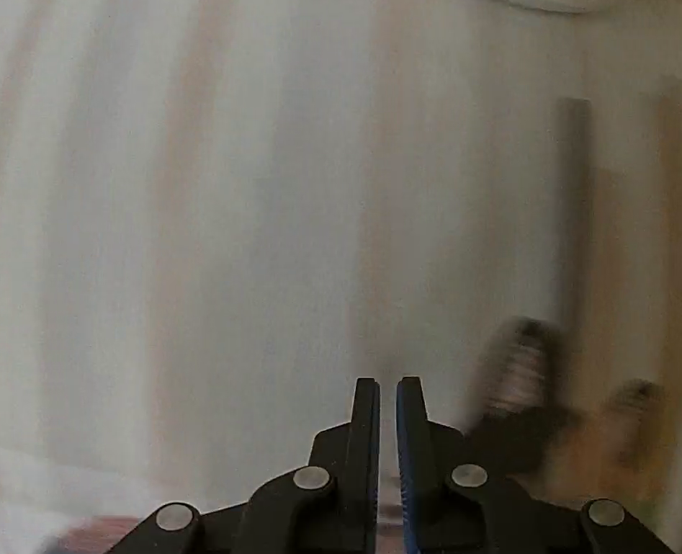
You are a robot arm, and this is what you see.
Q1. Give the depth of the surface at (371, 22) relative to the camera.
A1. 16.1 centimetres

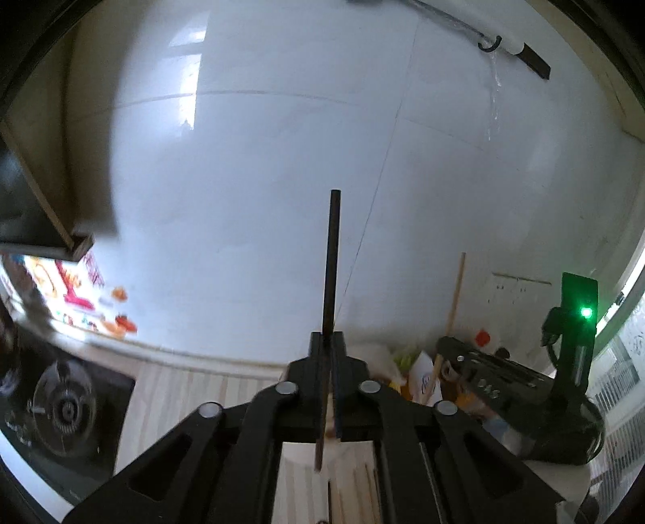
Q2. Give the depth of the surface at (275, 208) relative to the camera.
A2. 27.6 centimetres

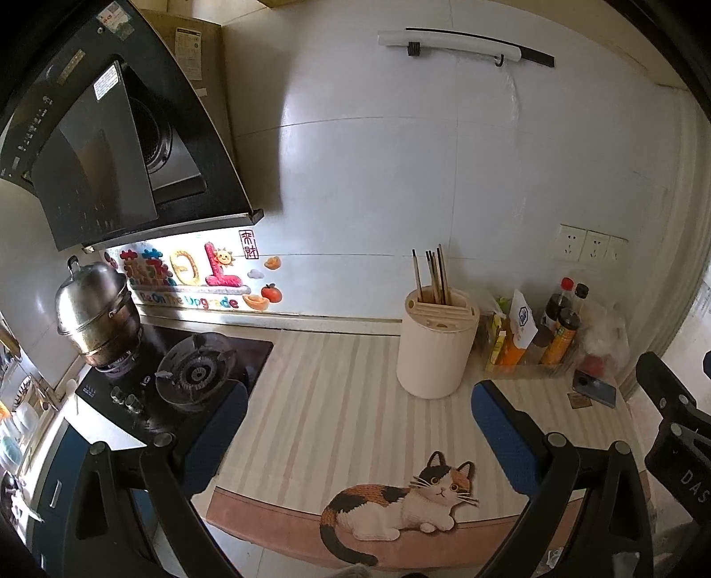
Q3. Give the depth of the surface at (346, 490) relative to the camera.
A3. 36.5 centimetres

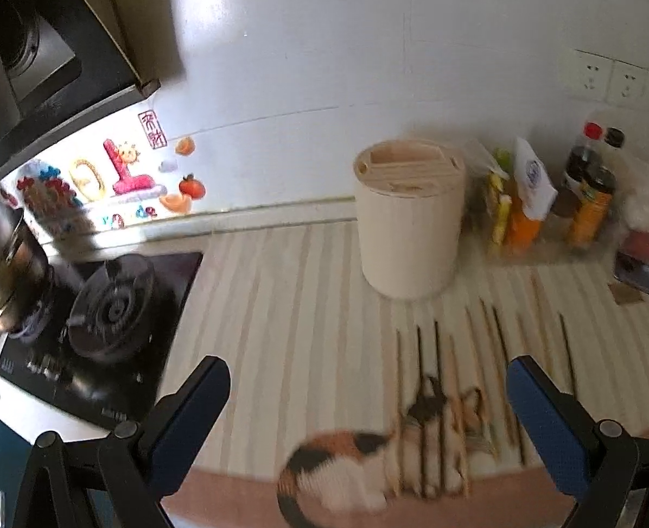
Q4. Give the depth of the surface at (291, 234) relative to the camera.
A4. 64.1 centimetres

